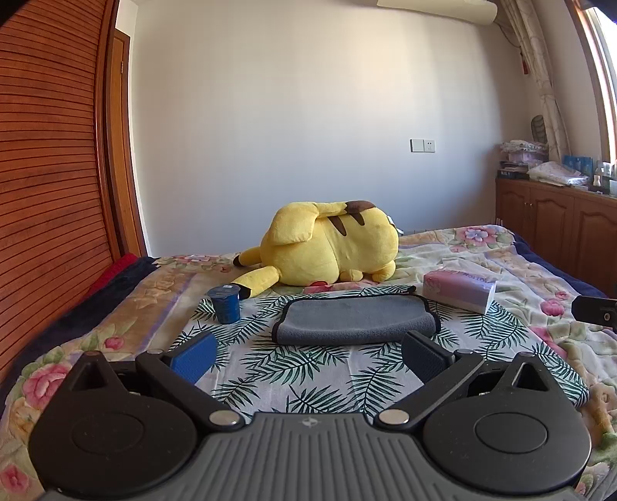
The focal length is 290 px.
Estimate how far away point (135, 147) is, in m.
1.604
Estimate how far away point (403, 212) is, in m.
1.801
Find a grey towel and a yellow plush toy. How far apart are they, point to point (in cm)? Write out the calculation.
Grey towel: at (369, 319), depth ≈ 53.9 cm
Yellow plush toy: at (311, 242), depth ≈ 75.4 cm
Gap across the image ≈ 19.8 cm
Depth gap = 75.4 - 53.9 = 21.5 cm
Straight-line distance = √(gap across the image² + depth gap²) = √(19.8² + 21.5²) = 29.2 cm
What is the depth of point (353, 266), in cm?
78.7
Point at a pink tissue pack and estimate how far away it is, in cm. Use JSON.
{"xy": [466, 291], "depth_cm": 53.2}
